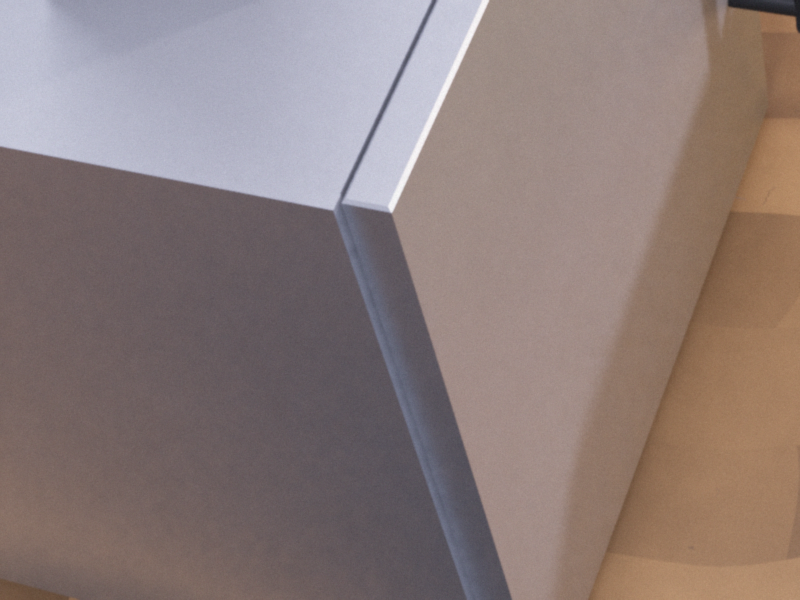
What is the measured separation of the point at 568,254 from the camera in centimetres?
74.4

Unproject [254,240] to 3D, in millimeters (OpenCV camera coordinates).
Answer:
(-39, -16, 624)

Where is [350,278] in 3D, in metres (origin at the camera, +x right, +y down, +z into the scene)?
(-0.013, -0.006, 0.622)

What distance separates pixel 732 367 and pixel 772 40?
16.5 centimetres

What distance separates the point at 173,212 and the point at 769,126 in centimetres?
39.8

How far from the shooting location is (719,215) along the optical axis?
0.922m

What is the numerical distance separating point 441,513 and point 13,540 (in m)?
0.213

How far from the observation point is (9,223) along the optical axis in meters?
0.666

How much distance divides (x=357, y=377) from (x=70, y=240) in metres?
0.090

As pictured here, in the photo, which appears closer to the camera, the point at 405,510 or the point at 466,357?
the point at 466,357

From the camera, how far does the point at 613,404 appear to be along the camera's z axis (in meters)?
0.829

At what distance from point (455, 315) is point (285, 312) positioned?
4.7 cm

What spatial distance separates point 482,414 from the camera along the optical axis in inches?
27.35

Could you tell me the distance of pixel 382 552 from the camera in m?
0.757

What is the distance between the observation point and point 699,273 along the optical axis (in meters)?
0.910

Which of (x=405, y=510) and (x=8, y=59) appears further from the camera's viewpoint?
(x=405, y=510)

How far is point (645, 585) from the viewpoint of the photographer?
0.850m

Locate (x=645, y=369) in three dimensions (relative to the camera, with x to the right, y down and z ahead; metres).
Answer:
(0.090, 0.025, 0.861)

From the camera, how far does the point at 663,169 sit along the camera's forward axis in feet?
2.727

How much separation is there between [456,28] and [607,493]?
0.875ft
